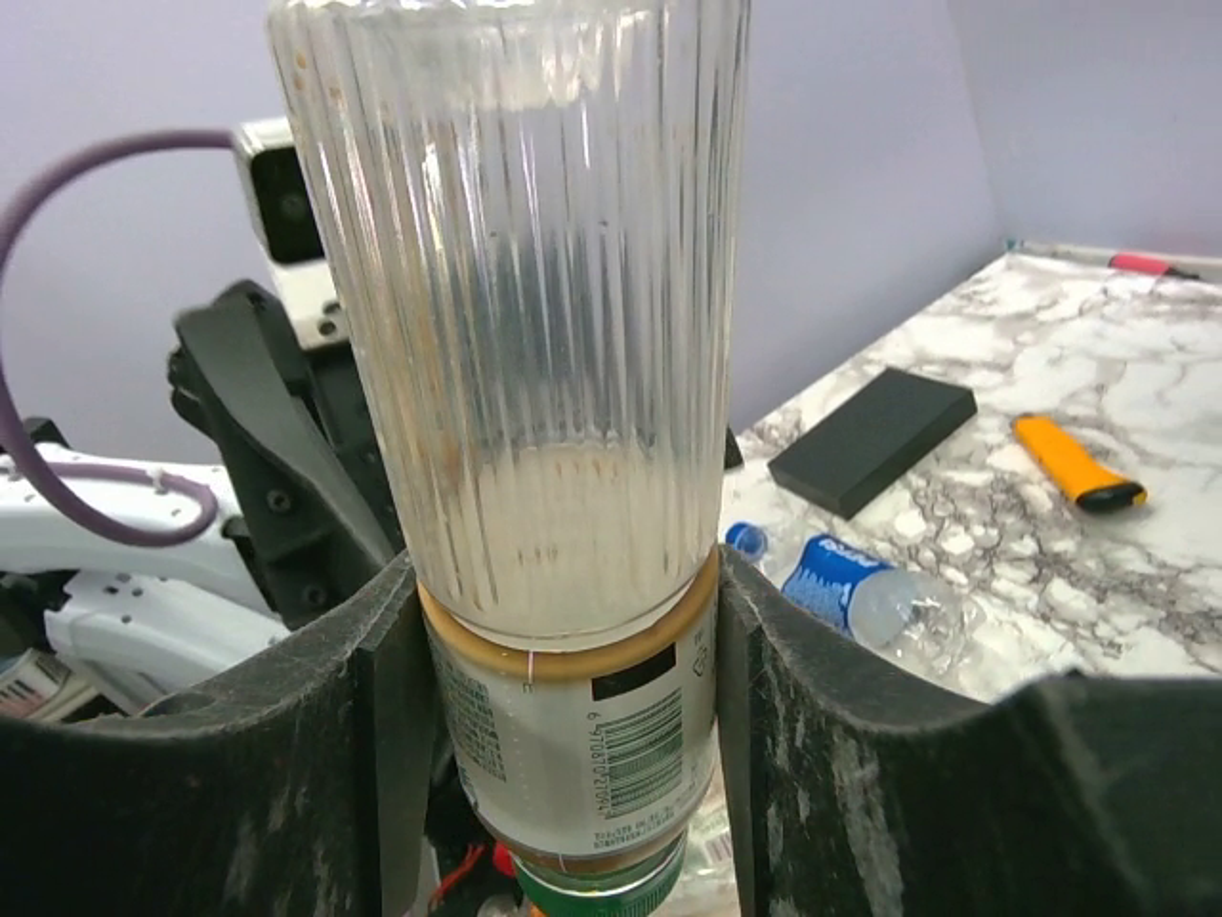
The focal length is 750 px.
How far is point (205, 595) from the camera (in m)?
0.468
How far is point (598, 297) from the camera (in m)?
0.077
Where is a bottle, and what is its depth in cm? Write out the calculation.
Location: (902, 612)
Edges: (802, 558), (963, 647)
Span in the image = sqrt((963 - 802)^2 + (647 - 558)^2) = 184 px
Actual span: about 11.9 cm
Distance = focal length * actual span / span in the image = 750 * 11.9 / 184 = 48.5 cm
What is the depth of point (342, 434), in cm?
24.6
